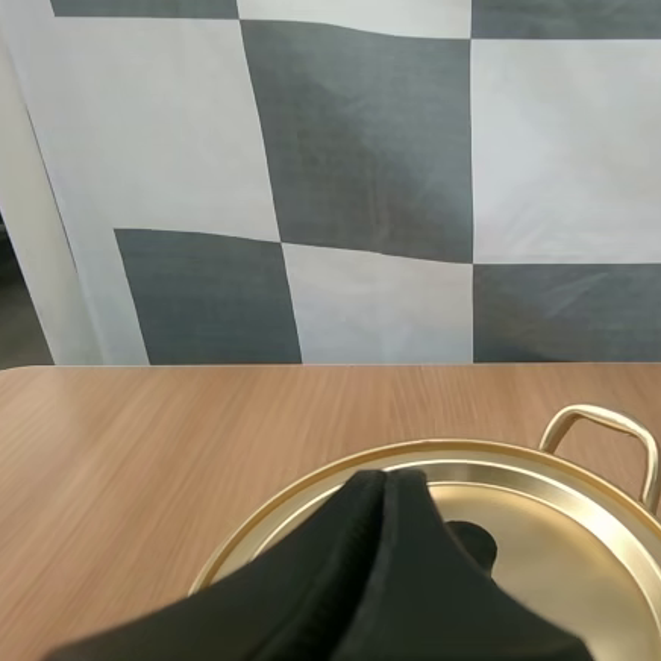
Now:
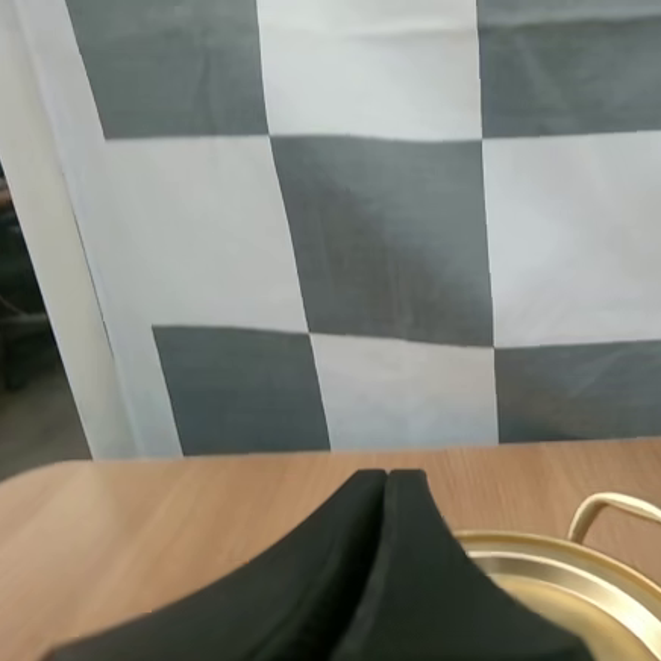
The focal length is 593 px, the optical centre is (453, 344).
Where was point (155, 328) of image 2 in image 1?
[117, 231]
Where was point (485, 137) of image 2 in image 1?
[474, 36]
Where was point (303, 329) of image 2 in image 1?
[275, 238]
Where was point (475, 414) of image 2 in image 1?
[450, 332]
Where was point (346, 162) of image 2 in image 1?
[323, 56]
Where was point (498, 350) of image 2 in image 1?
[476, 267]
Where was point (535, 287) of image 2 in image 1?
[519, 202]
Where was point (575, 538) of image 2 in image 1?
[546, 449]
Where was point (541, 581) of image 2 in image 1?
[511, 489]
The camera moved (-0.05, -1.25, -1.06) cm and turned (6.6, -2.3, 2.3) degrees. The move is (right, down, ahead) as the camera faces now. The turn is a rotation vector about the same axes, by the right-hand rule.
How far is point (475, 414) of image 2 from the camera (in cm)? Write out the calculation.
Match in image 1: (450, 332)
Lens distortion: small
Corrected for the turn = (450, 332) rotated by (-6.6, 2.3, -2.3) degrees = (475, 400)
Parallax in y = 400 - 414 = -14 px
Pixels from centre = 400 - 344 = 56 px
Depth = (focal length × move down - pixels from centre × move ahead) / parallax = (593 × (-1.25) - 56 × (-1.06)) / (-14) = (-741.25 - (-59.36)) / (-14) = -681.89 / (-14) = 48.7 cm
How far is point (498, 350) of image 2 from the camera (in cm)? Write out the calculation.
Match in image 1: (476, 267)
Lens distortion: small
Corrected for the turn = (476, 267) rotated by (-6.6, 2.3, -2.3) degrees = (498, 334)
Parallax in y = 334 - 350 = -16 px
Pixels from centre = 334 - 344 = -10 px
Depth = (focal length × move down - pixels from centre × move ahead) / parallax = (593 × (-1.25) - (-10) × (-1.06)) / (-16) = (-741.25 - 10.6) / (-16) = -751.85 / (-16) = 47.0 cm
